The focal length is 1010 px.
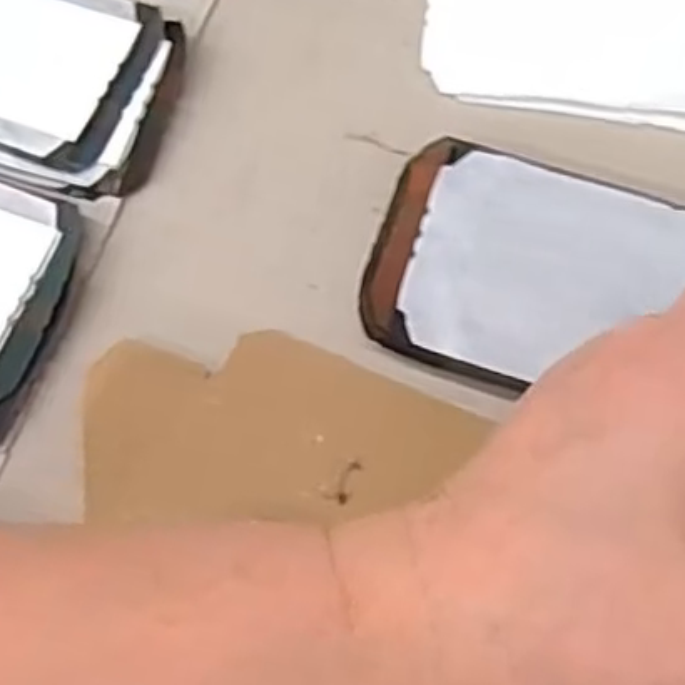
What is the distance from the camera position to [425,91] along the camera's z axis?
0.352 m

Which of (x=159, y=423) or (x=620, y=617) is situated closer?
(x=620, y=617)

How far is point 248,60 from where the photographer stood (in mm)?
360

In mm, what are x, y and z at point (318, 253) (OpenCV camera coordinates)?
(-8, -31, 340)

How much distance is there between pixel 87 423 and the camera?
1.059ft

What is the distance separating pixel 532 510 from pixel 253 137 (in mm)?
204

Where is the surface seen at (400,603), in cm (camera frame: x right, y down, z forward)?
(1.1, 4.6, 18.9)

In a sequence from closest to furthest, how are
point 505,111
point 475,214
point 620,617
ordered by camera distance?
point 620,617
point 475,214
point 505,111

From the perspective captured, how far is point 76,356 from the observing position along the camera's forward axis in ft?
1.090

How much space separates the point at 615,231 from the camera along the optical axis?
315 millimetres

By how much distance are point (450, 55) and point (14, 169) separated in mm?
159

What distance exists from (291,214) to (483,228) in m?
0.069

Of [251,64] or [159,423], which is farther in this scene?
[251,64]

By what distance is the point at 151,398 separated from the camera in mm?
325

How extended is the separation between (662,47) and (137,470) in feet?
0.756

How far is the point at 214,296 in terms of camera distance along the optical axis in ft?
1.101

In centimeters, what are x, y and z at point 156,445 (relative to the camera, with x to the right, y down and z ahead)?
(-5.8, 3.1, 32.2)

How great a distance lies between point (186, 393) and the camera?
1.069 feet

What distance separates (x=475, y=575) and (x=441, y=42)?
225 millimetres

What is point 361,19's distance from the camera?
362 mm

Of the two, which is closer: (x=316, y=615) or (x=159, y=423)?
(x=316, y=615)

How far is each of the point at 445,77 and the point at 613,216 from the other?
8.1 centimetres

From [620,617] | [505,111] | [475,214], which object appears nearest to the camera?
[620,617]
